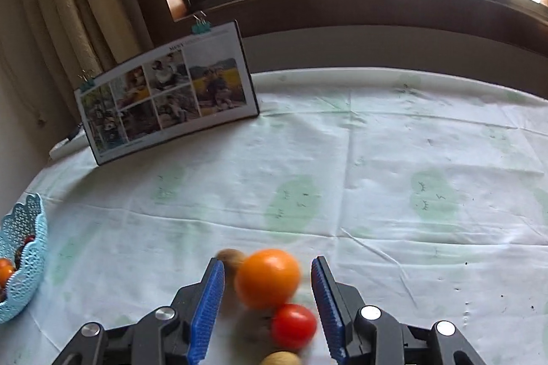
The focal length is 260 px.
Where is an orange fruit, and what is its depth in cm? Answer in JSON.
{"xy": [268, 276], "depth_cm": 13.9}
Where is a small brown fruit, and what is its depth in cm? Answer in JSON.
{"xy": [231, 257], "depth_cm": 16.9}
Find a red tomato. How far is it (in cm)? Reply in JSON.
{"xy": [294, 324], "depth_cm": 12.9}
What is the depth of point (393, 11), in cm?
45.8
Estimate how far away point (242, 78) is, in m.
0.33
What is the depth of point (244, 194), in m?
0.24
